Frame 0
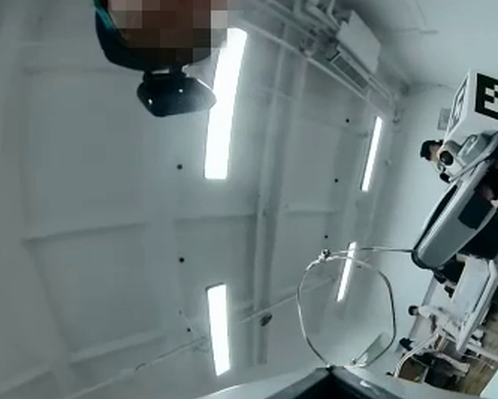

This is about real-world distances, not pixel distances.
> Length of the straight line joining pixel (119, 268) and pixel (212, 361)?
Looks like 1.44 metres.
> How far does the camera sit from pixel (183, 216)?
Roughly 2.78 metres from the viewpoint.
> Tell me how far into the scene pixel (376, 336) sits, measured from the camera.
It's roughly 3.75 metres from the lens.
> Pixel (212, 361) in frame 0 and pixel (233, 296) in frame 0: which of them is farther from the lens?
The more distant is pixel (233, 296) in frame 0.
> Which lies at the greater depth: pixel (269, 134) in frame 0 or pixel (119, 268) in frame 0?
Pixel (269, 134) in frame 0 is the more distant one.
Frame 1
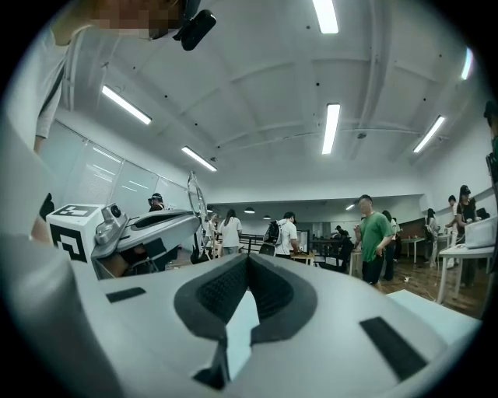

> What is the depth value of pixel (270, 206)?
About 5.12 metres from the camera.
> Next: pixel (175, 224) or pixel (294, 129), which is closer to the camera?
Looks like pixel (175, 224).
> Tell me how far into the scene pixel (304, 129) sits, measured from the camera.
Pixel (304, 129) sits about 2.69 metres away.
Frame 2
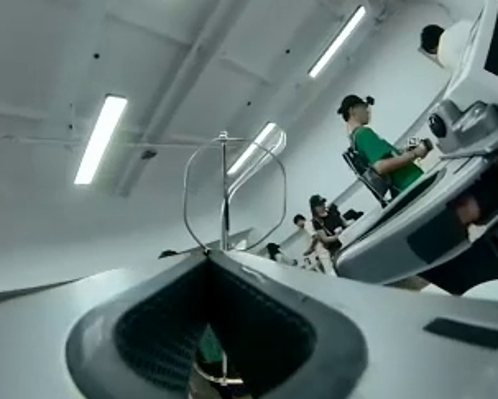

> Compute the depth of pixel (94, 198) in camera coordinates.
About 3.67 metres.
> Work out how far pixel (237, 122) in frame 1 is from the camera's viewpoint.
Pixel (237, 122) in frame 1 sits about 2.77 metres away.
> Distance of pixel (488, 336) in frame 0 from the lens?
Pixel (488, 336) in frame 0 sits about 1.52 metres away.
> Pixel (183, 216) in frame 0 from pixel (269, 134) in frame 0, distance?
About 1.51 metres, straight-line.
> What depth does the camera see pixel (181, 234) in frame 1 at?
Pixel (181, 234) in frame 1 sits about 0.13 metres away.
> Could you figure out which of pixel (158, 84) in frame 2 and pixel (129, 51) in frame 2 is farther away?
It would be pixel (158, 84) in frame 2.
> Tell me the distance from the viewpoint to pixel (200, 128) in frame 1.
Approximately 3.00 metres.
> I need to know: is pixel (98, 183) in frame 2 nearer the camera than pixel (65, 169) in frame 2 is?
nope
